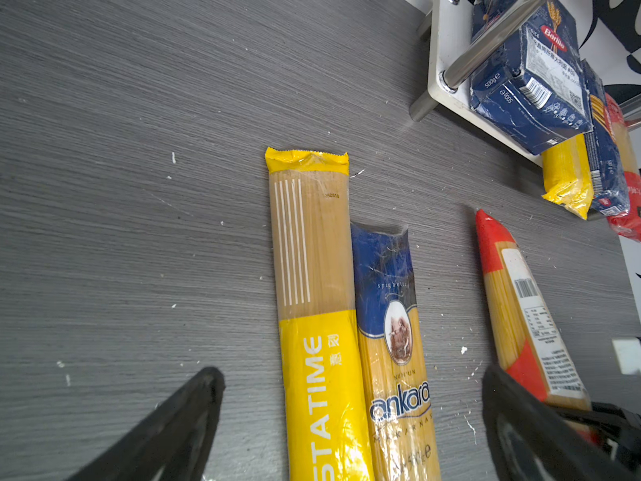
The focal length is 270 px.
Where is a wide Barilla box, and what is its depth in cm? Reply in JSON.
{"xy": [529, 94], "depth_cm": 30.6}
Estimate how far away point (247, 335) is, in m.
0.231
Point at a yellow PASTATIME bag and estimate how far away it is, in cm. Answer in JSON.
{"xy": [329, 445], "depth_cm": 20.1}
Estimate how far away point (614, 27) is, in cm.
52.0
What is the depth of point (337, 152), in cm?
32.0
